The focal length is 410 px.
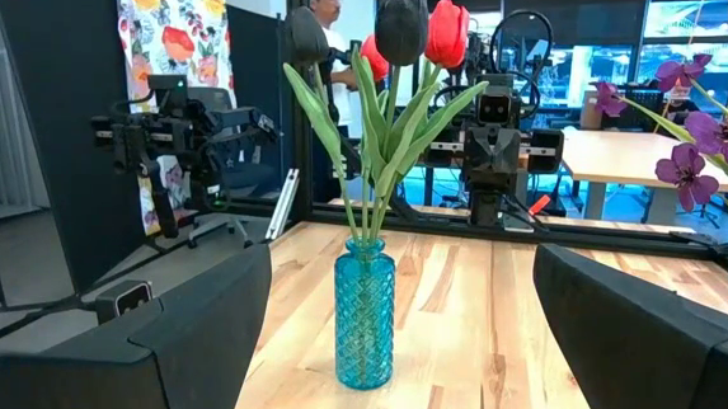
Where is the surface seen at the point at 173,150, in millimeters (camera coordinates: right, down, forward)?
(-375, -107, 814)

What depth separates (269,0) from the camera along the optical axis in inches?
149.07

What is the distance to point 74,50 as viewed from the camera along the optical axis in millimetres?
2109

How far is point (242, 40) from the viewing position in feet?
10.741

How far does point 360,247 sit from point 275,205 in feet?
1.846

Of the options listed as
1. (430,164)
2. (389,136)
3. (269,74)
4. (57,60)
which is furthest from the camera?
(269,74)

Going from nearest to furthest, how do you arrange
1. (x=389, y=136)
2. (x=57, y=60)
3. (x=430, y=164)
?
(x=389, y=136) → (x=430, y=164) → (x=57, y=60)

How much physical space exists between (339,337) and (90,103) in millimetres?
2453

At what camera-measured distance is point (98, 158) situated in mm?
2307

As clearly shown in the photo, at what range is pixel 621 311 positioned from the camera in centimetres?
7.6

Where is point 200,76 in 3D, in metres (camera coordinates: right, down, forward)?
(-1.173, -0.916, 2.948)

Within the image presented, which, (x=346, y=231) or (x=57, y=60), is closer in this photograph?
(x=346, y=231)

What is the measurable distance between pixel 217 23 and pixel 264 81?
24.42 inches

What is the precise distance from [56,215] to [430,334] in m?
2.258

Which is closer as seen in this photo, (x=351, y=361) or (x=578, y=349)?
(x=578, y=349)

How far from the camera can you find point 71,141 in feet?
6.940

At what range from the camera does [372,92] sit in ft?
0.973

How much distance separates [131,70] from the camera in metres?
2.532

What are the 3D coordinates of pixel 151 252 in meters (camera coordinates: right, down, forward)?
(-1.422, 0.319, 2.790)

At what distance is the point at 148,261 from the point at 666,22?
197.97 inches

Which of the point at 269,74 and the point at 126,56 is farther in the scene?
the point at 269,74

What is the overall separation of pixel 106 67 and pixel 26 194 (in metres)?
1.664

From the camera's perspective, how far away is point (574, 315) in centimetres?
9.1
